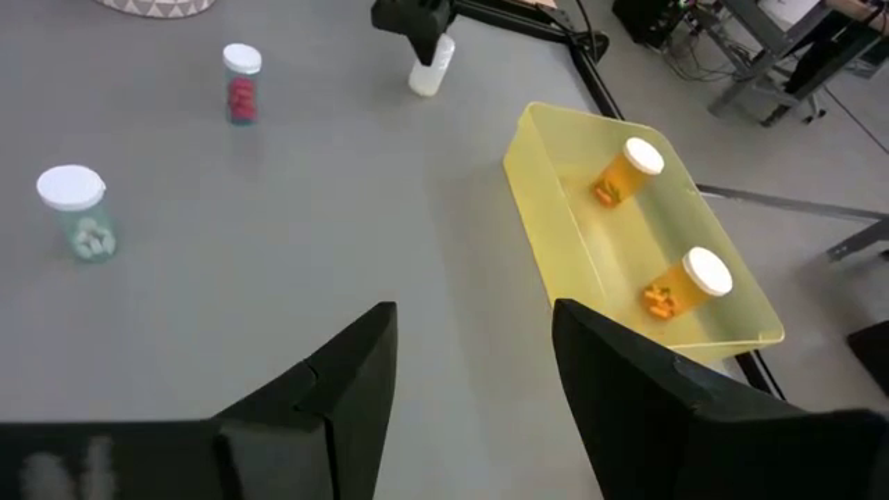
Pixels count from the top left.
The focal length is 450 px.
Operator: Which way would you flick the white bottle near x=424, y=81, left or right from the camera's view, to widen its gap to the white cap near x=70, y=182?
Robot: Right
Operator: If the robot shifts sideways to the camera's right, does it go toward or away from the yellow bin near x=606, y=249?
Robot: Toward
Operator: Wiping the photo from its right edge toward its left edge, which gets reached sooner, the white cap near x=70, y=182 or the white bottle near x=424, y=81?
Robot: The white bottle
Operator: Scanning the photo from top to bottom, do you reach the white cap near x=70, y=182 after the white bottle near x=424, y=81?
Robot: Yes
